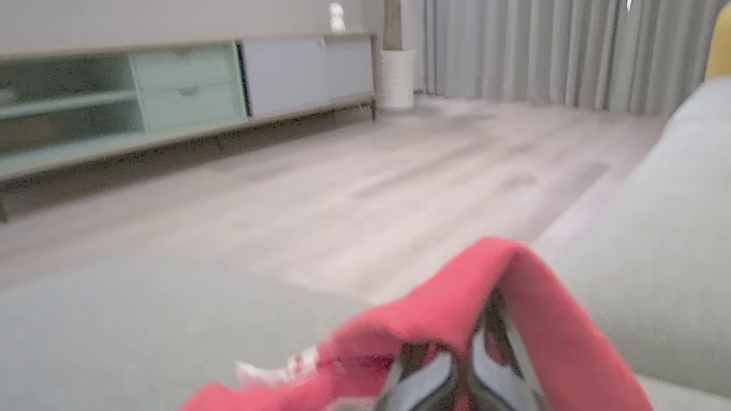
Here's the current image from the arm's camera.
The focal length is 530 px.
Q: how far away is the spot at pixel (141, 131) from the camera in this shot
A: 84.1 inches
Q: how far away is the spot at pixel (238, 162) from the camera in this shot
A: 95.3 inches
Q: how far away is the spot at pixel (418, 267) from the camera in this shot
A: 52.8 inches
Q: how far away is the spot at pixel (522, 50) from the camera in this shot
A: 141.1 inches
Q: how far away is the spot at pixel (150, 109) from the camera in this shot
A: 83.6 inches
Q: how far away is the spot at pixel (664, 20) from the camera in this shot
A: 118.4 inches
